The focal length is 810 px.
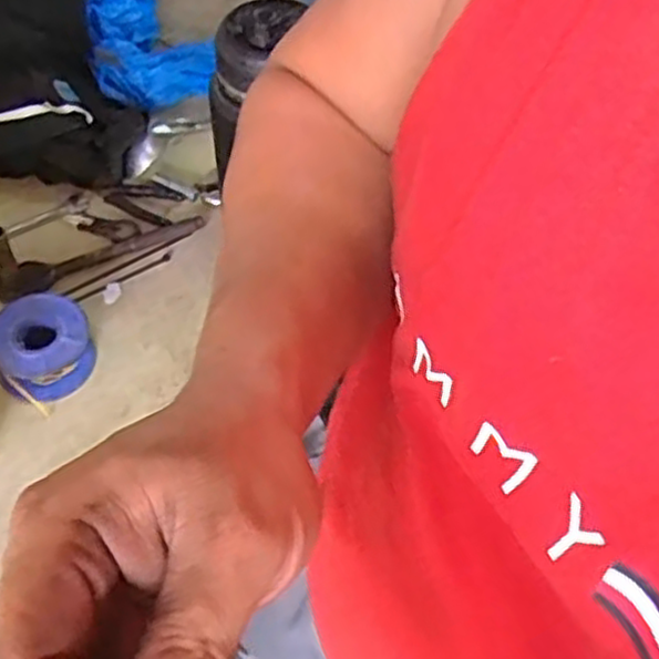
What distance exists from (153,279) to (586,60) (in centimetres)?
74.6

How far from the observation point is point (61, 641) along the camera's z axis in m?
0.195

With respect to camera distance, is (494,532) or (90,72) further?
(90,72)

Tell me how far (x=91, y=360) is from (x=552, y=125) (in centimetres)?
68.6

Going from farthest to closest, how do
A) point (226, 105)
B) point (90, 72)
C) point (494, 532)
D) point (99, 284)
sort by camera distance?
point (90, 72), point (99, 284), point (226, 105), point (494, 532)

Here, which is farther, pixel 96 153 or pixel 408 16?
pixel 96 153

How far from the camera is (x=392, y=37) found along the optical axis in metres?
0.339

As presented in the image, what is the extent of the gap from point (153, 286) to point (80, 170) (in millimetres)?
195

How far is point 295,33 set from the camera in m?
0.422

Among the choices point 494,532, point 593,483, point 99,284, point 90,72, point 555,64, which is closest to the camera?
point 555,64

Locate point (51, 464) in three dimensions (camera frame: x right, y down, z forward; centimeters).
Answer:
(-26.6, 12.9, 77.1)

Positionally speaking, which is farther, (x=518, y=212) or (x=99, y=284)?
(x=99, y=284)

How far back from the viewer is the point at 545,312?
0.826ft

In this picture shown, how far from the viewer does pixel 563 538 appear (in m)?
0.276

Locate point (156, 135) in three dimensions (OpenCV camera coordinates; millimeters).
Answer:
(-218, -244, 1004)

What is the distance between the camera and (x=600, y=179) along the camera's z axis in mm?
229

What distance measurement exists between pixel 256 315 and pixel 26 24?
2.877ft

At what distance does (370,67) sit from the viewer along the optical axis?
0.359 metres

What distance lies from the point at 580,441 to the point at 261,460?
0.100m

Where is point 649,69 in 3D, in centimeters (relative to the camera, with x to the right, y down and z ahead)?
(8.3, -6.8, 21.6)

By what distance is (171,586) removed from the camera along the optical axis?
0.702ft

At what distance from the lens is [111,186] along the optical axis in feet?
3.243

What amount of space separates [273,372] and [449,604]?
0.128 metres
